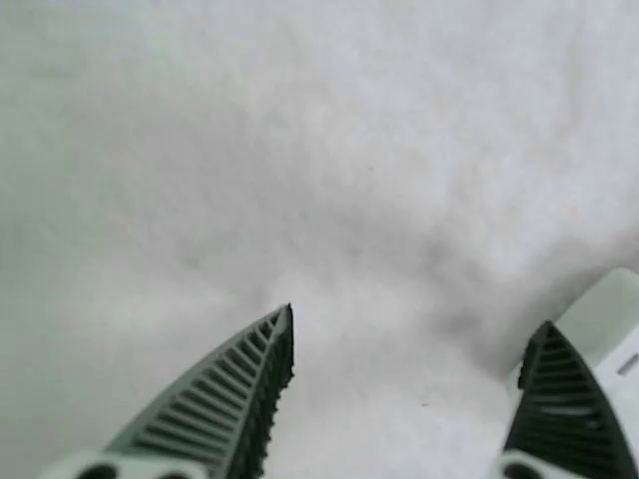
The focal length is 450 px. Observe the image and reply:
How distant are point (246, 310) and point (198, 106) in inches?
2.33

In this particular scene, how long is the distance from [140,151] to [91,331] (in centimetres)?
5.9

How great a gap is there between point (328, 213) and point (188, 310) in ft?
0.170

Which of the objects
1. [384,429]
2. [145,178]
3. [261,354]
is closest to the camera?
[261,354]

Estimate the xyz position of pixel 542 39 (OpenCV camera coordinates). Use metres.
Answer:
(0.053, -0.047, 0.107)

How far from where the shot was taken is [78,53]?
11.1 cm

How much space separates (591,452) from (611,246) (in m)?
0.062

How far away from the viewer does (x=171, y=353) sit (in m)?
0.140

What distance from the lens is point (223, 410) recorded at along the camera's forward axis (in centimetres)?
8.5

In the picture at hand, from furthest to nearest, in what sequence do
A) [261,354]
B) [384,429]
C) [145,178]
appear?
[384,429] → [145,178] → [261,354]

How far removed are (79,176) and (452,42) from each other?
102mm

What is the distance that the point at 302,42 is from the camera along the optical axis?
109 millimetres

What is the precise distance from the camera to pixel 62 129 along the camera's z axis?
0.386 ft

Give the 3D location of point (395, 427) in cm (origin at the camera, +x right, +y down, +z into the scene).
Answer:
(2.5, 6.1, 14.7)

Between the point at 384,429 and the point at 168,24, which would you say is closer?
the point at 168,24

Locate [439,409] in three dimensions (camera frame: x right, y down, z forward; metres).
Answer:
(0.038, 0.054, 0.144)

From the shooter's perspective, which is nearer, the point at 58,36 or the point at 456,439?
the point at 58,36

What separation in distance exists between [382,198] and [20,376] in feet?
0.420

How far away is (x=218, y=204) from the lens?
123 mm

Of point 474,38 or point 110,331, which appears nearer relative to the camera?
point 474,38

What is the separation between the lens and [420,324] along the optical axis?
13.4cm

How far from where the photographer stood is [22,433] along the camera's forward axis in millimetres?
153

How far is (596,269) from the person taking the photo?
0.414 feet
